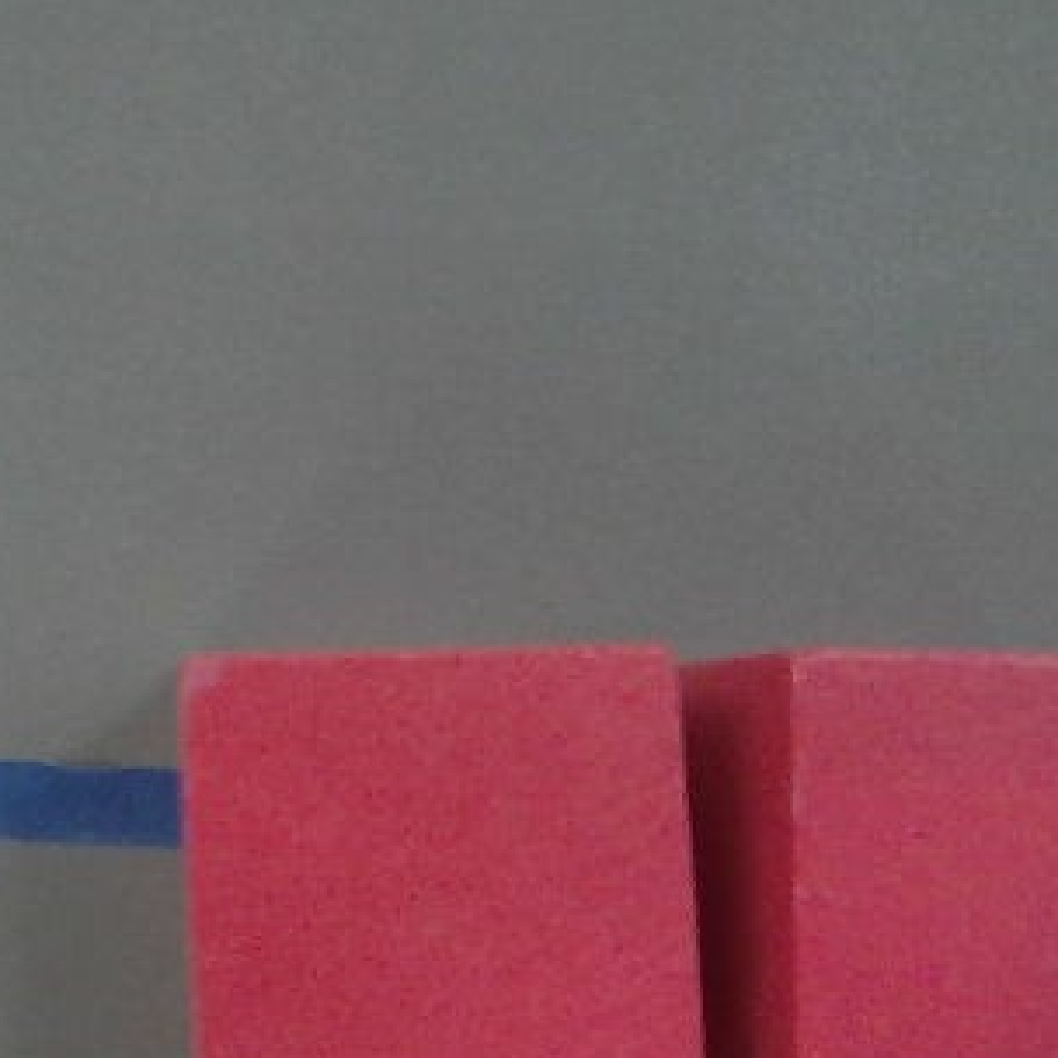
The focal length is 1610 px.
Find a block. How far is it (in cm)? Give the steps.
Location: (440, 840)
Edge pixels: (192, 919), (689, 901)
Size in pixels = sqrt((689 - 192)^2 + (919 - 901)^2) = 497 px
Physical size: about 4.8 cm
Distance = focal length * physical size / size in pixels = 1610 * 4.8 / 497 = 15.5 cm
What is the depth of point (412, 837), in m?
0.155
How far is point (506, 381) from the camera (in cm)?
21.2
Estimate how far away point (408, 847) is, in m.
0.155
